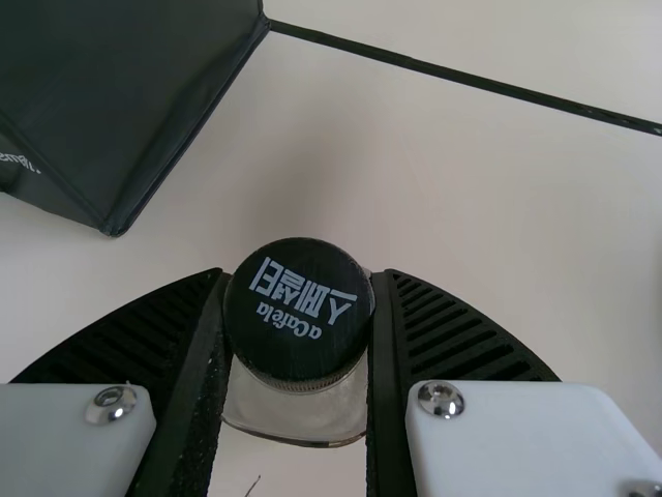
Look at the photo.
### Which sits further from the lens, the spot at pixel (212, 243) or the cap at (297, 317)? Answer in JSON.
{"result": "spot at pixel (212, 243)"}

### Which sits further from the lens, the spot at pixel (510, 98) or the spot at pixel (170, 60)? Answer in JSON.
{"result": "spot at pixel (510, 98)"}

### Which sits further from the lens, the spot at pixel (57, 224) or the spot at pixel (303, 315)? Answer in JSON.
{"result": "spot at pixel (57, 224)"}

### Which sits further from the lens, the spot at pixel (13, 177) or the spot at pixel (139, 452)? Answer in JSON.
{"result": "spot at pixel (13, 177)"}

